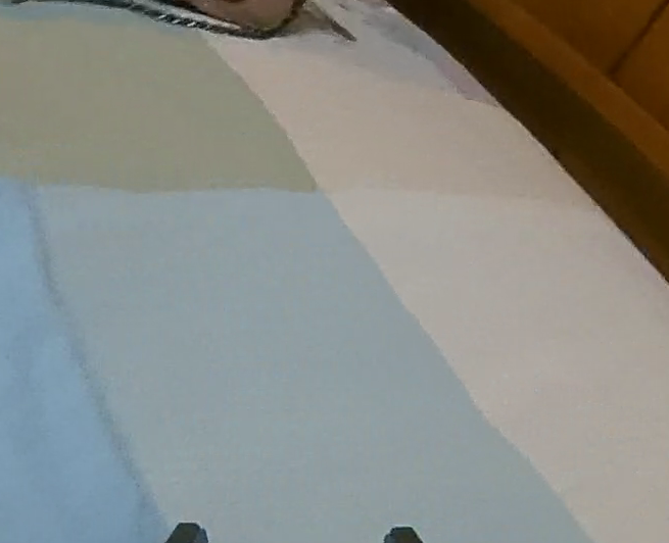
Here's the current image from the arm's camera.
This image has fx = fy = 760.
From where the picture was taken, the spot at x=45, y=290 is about 19.1 centimetres away.
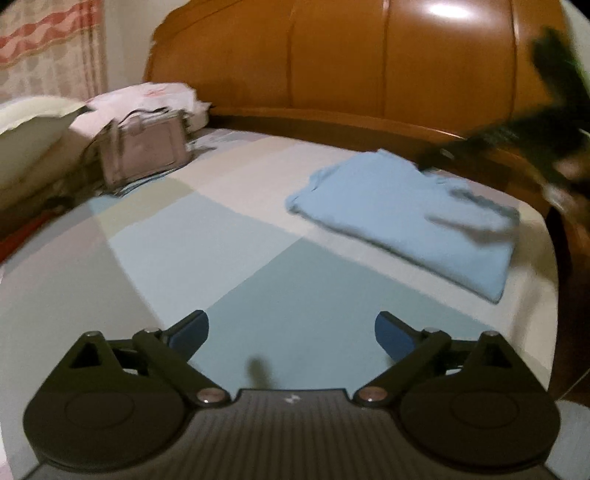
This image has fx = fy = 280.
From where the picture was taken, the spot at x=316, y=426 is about 5.1 centimetres away.
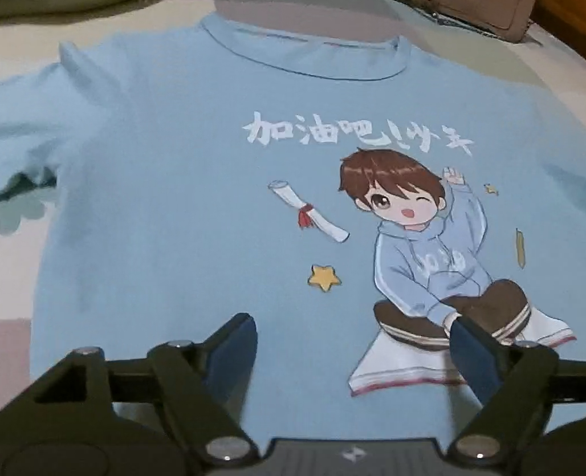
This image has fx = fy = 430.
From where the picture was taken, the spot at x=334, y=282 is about 18.2 centimetres away.
